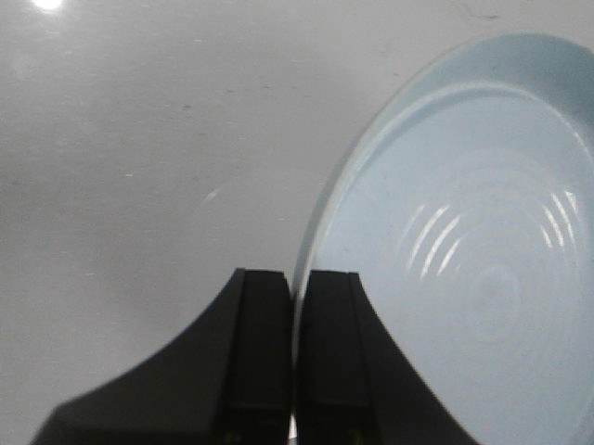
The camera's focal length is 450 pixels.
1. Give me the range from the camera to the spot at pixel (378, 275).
5.7 in.
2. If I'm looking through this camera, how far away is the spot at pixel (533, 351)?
6.9 in.
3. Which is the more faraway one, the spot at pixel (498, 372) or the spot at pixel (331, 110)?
The spot at pixel (331, 110).
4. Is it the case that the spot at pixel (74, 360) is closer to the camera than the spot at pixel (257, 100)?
Yes.
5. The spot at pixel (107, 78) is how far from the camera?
9.1 in.
